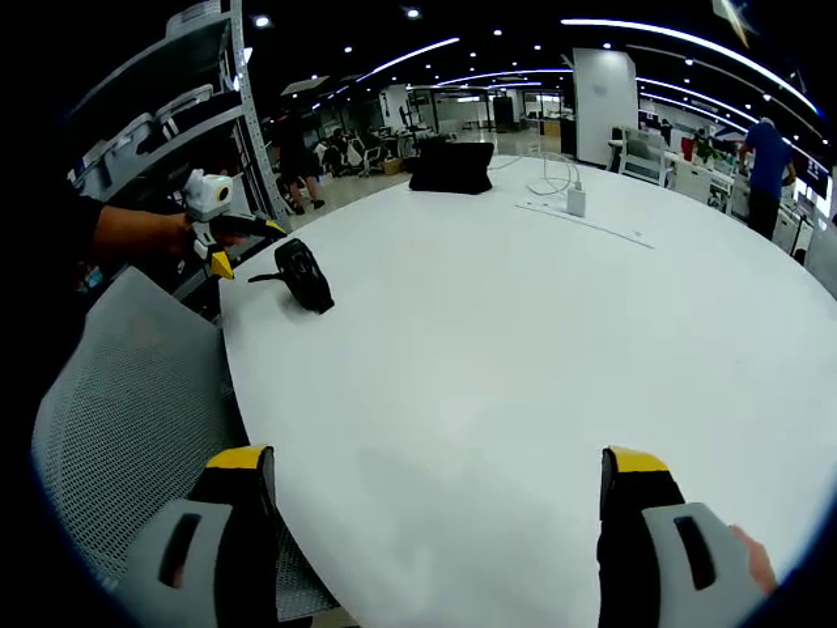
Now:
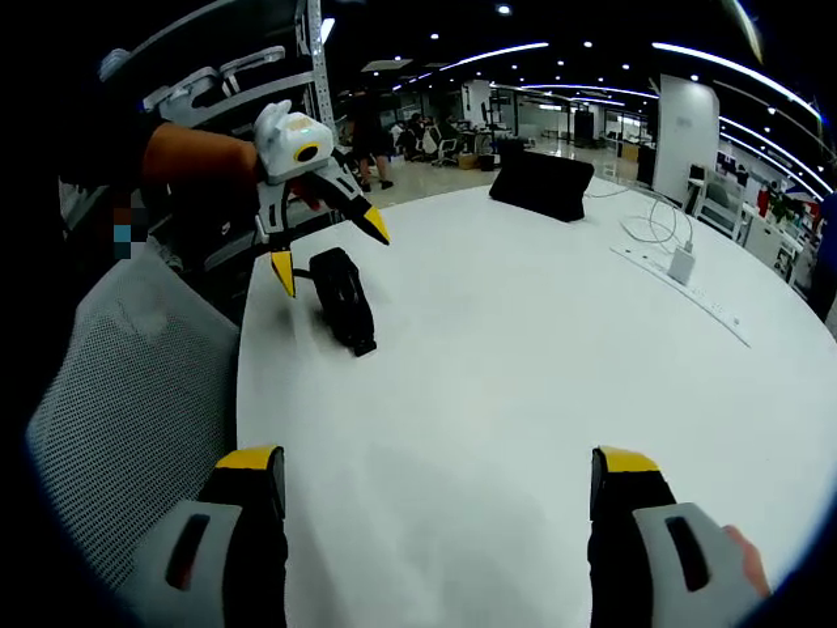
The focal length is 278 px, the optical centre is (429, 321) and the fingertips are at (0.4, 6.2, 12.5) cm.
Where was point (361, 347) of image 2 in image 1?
[323, 306]
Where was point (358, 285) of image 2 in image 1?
[315, 263]
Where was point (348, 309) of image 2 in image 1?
[310, 281]
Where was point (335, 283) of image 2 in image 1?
[297, 260]
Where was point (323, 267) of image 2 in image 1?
[286, 253]
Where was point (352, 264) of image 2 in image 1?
[307, 249]
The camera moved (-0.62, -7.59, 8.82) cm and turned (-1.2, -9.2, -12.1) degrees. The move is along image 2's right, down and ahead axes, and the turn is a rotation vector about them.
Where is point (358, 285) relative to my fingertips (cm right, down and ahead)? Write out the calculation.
In image 1: (315, 263)
Lens distortion: too large to triangulate
Depth ≈ 27.2 cm
Right of the camera ≈ -7.1 cm
Down from the camera ≈ -3.6 cm
Offset = (right, down, depth) − fingertips = (-7.1, -3.6, 27.2) − (0.4, 6.2, 12.5) = (-7.5, -9.8, 14.7) cm
Between the fingers? no
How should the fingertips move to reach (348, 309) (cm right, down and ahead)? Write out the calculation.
In image 1: (310, 281)
Lens distortion: too large to triangulate
Depth ≈ 25.6 cm
Right of the camera ≈ -7.7 cm
Down from the camera ≈ -1.1 cm
Offset = (right, down, depth) − fingertips = (-7.7, -1.1, 25.6) − (0.4, 6.2, 12.5) = (-8.1, -7.3, 13.1) cm
Between the fingers? no
